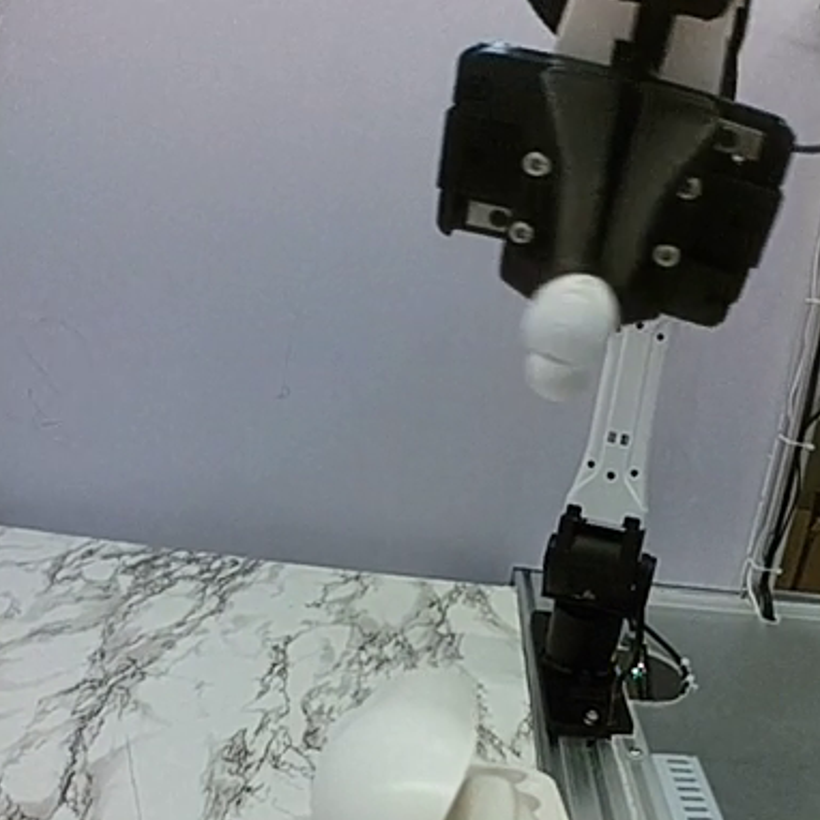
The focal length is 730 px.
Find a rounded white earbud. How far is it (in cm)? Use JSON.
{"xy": [572, 316], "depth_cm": 13.0}
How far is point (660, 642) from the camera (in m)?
0.693
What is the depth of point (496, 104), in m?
0.179
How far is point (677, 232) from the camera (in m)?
0.195
